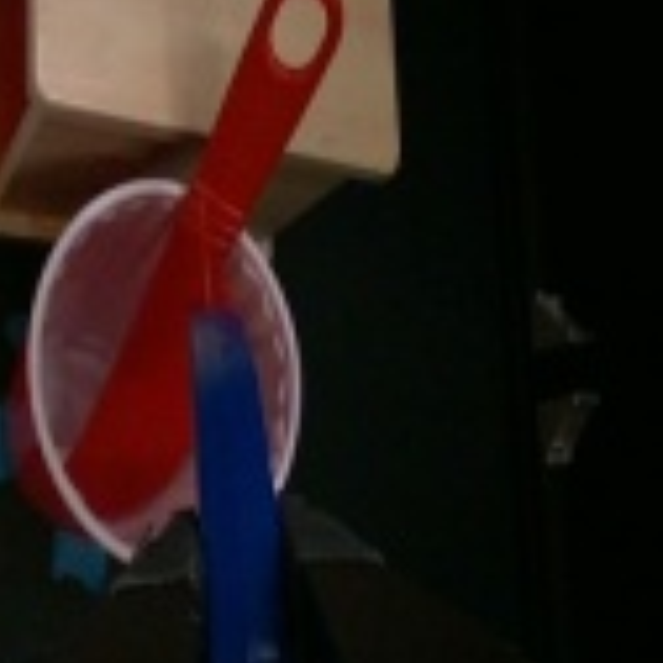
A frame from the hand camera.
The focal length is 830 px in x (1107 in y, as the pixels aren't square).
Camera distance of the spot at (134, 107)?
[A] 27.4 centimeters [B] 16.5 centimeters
A
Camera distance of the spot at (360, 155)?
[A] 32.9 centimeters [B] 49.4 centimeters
A
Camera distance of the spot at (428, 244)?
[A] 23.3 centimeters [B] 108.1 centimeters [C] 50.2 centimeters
C
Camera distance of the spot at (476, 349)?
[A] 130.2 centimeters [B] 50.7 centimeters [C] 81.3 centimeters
B
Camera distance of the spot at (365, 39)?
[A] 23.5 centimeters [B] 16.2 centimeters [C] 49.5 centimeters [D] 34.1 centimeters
D
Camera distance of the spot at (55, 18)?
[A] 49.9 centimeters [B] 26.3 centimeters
B
